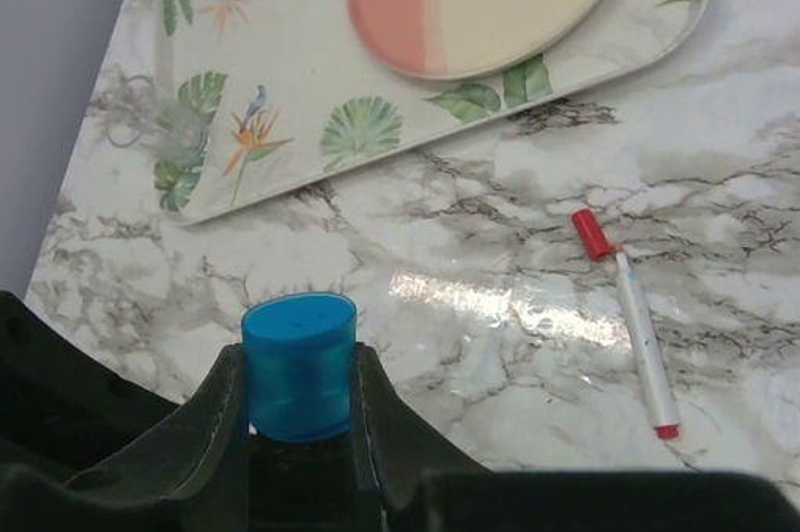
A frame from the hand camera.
When a scanner sweeps this picture from top to bottom, does it reach the bright blue cap located at (300, 337) earlier than the red cap located at (597, 246)?
1) no 2) yes
-> 1
If the image is rotated 180 degrees, which side of the red cap located at (597, 246) does the bright blue cap located at (300, 337) end up on: left or right?
1) left 2) right
-> 2
Scanning the photo bottom row first and moving up, which gets encountered earlier, the red cap located at (597, 246) or the bright blue cap located at (300, 337)?
1) the red cap 2) the bright blue cap
-> 2
